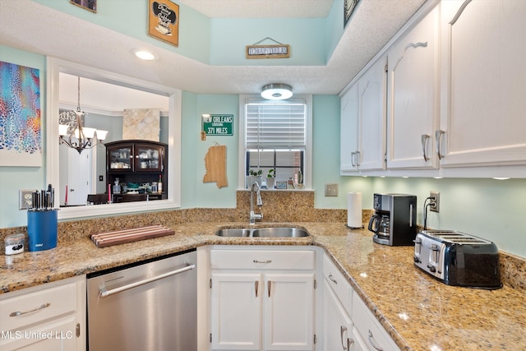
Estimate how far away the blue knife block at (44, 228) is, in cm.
141.3
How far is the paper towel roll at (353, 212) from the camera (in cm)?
198.9
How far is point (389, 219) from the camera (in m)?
1.500
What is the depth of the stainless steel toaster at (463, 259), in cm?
96.6
